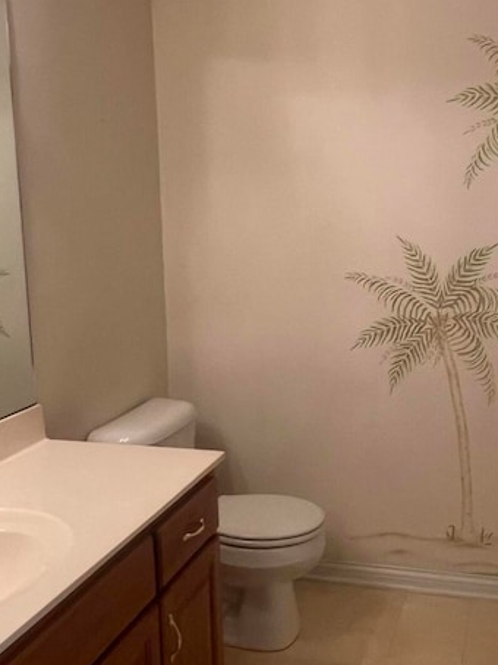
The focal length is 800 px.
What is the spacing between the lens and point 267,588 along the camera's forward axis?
2.60 meters

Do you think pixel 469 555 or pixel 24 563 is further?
pixel 469 555

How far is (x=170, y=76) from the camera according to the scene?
9.64 feet

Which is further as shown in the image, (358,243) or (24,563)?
(358,243)

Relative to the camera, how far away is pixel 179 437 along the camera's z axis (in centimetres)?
277

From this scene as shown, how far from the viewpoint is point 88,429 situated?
2.52 m

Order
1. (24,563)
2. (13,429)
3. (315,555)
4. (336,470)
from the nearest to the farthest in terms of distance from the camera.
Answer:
(24,563), (13,429), (315,555), (336,470)

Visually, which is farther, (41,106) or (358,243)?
(358,243)

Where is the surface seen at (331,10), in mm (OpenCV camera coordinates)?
(283, -1093, 2726)

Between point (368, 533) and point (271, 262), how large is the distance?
3.54 ft

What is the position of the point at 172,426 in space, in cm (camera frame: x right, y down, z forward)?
(-26, 32, 269)

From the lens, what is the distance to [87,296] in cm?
251

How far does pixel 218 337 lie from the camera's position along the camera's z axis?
10.00 feet

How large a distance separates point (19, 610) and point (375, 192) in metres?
1.92

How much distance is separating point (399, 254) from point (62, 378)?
3.99 ft

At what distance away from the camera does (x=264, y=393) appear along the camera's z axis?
303cm

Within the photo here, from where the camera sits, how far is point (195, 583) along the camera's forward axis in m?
1.94

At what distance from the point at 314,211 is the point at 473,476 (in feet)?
3.63

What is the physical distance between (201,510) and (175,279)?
129 centimetres

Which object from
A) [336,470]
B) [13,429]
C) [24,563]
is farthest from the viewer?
[336,470]

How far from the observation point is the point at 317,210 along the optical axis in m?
2.85

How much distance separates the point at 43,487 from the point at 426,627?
1.52m

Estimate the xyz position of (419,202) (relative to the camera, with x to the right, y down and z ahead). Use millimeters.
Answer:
(587, -444, 2729)
